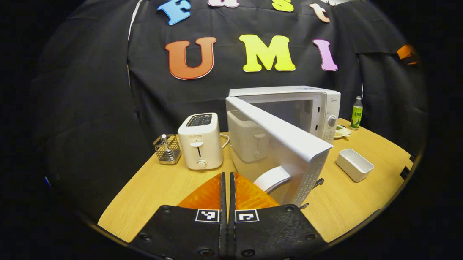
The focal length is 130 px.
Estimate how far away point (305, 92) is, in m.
0.386
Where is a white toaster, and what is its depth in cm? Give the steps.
Pixel: (200, 141)
Edges: (181, 145), (220, 139)
Apparent size = √((220 - 181)² + (145 - 139)²) = 39 px
Actual size ≈ 11.8 cm
Depth = focal length · actual size / apparent size = 130 · 11.8 / 39 = 39.3 cm
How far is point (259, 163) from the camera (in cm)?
19.3
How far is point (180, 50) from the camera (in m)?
0.674
